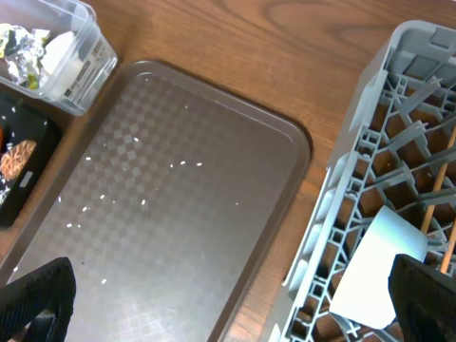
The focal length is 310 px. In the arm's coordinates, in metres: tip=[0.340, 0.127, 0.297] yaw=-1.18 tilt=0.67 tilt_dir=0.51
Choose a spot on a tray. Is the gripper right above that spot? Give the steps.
Tray: pixel (161, 223)
Where the gripper would land: (255, 254)
Gap right in the image ≈ -0.124 m
Gap up in the image ≈ 0.038 m
Image right, in the arm's axes = (cos(yaw), sin(yaw)) = (cos(-1.18), sin(-1.18)) = (0.381, -0.925)
Image up, in the arm's axes = (-sin(yaw), cos(yaw)) = (0.925, 0.381)
Move = gap right * image right + gap up * image up = -0.124 * (0.381, -0.925) + 0.038 * (0.925, 0.381) = (-0.012, 0.129) m
Goal = tip + move = (0.340, 0.127) + (-0.012, 0.129) = (0.328, 0.256) m
Length of the move = sqrt((-0.012)^2 + 0.129^2) = 0.130 m
Lined up (within 0.02 m)? 0.130 >= 0.02, so no
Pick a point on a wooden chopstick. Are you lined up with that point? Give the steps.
Wooden chopstick: pixel (451, 247)
Where the gripper would land: (255, 254)
Gap right in the image ≈ 0.227 m
Gap up in the image ≈ 0.010 m
Image right, in the arm's axes = (cos(yaw), sin(yaw)) = (cos(-1.18), sin(-1.18)) = (0.381, -0.925)
Image up, in the arm's axes = (-sin(yaw), cos(yaw)) = (0.925, 0.381)
Move = gap right * image right + gap up * image up = 0.227 * (0.381, -0.925) + 0.010 * (0.925, 0.381) = (0.096, -0.206) m
Goal = tip + move = (0.340, 0.127) + (0.096, -0.206) = (0.436, -0.079) m
Length of the move = sqrt(0.096^2 + (-0.206)^2) = 0.227 m
Lined up (within 0.02 m)? 0.227 >= 0.02, so no
